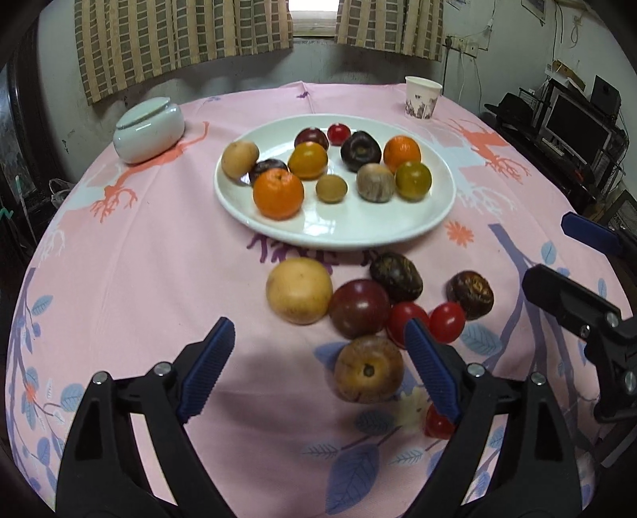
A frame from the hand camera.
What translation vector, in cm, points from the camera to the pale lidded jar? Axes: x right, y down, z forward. (-26.6, -19.3, 28.1)
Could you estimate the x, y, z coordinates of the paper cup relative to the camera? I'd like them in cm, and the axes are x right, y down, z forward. (19.1, -28.2, 35.0)
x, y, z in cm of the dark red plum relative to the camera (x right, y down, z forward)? (2.4, 3.3, 14.1)
